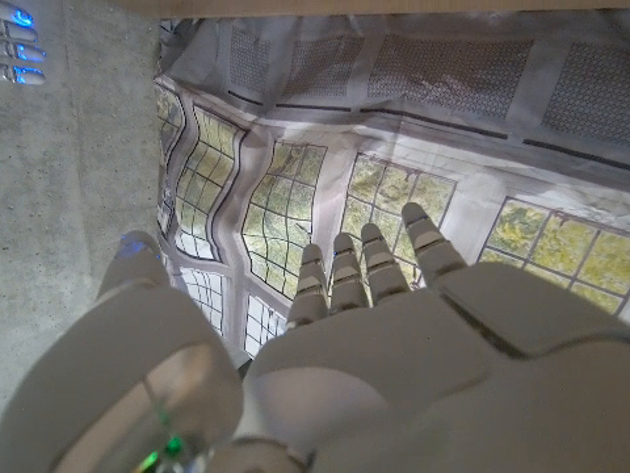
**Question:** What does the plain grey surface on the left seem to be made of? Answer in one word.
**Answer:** Concrete

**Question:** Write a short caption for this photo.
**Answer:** A robot hand reaches toward a rippled printed sheet showing paned windows.

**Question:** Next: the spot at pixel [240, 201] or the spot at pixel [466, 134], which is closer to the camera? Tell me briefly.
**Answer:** Looks like the spot at pixel [466, 134].

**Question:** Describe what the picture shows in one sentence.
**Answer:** A pale robotic hand with its fingers extended is seen from its wrist in front of a wavy sheet printed with windows and yellow-green foliage, with a plain grey surface and some blue-lit fingertips at the left.

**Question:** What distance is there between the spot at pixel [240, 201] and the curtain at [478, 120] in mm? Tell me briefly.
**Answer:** Best guess: 476 mm.

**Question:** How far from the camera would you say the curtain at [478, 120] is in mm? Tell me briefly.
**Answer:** It's 425 mm away.

